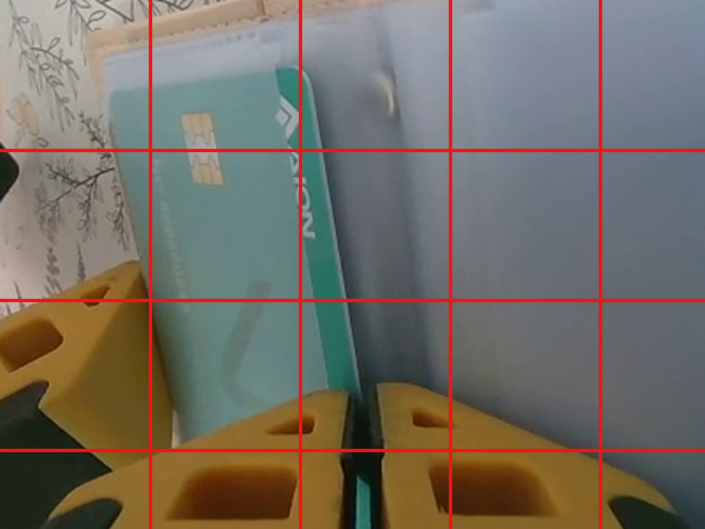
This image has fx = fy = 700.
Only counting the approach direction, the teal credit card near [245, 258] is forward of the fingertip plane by 2.0cm.
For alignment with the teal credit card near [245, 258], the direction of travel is left.
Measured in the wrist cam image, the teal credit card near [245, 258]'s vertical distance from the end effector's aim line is 1.3cm up.
